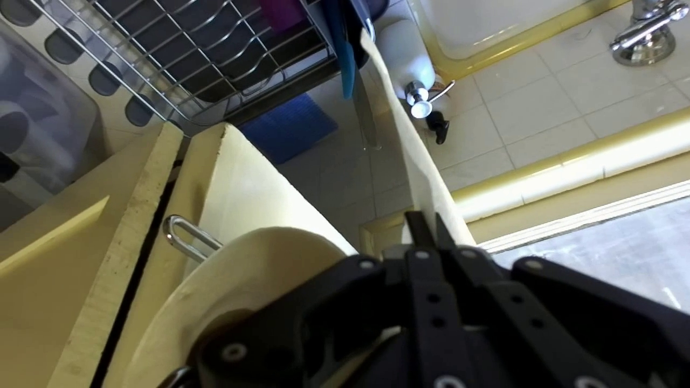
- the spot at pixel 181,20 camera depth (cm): 57.5
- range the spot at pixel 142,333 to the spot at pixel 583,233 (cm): 57.0
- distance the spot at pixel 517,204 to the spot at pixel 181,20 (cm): 55.7
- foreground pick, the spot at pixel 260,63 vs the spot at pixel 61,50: spot at pixel 61,50
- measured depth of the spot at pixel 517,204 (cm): 57.7
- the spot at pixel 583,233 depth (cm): 56.9
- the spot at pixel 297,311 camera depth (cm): 9.9
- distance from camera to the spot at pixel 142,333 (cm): 23.2
